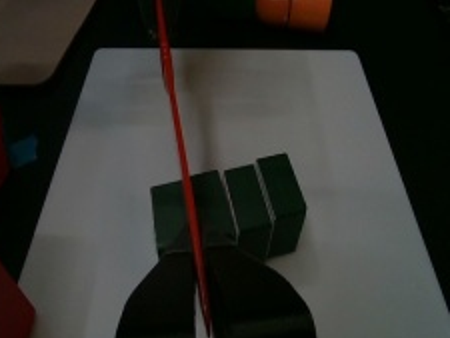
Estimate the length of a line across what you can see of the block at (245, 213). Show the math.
True span ≈ 1.8 cm
Edges: (234, 216), (266, 210)
Span in pixels = √((266 − 234)² + (216 − 210)²) = 33 px
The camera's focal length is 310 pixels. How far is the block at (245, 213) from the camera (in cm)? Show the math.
Distance from the camera = focal length × true span ÷ span in pixels = 310 × 1.8 ÷ 33 = 16.9 cm
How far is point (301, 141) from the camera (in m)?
0.233
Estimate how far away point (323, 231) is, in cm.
19.6
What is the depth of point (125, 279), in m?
0.188
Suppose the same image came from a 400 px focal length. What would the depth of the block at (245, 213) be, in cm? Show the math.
Distance from the camera = focal length × true span ÷ span in pixels = 400 × 1.8 ÷ 33 = 21.8 cm
